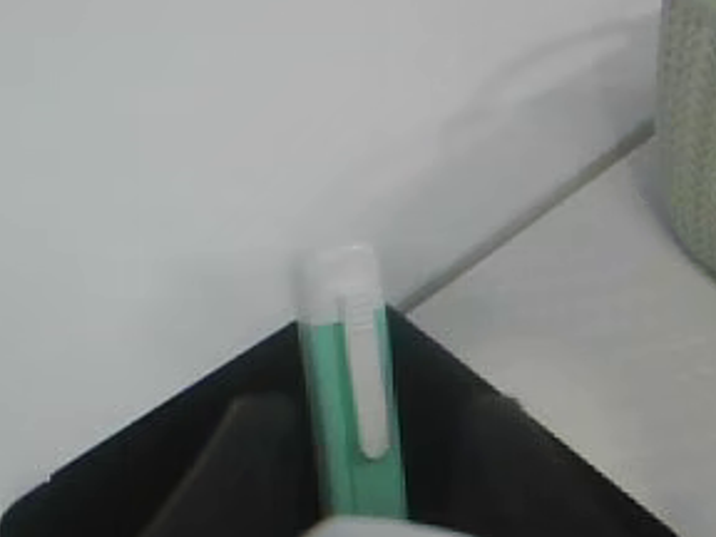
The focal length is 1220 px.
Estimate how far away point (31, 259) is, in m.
0.362
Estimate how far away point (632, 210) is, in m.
0.385
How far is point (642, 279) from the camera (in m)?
0.362
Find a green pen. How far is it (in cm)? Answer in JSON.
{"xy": [344, 341], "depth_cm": 20.5}
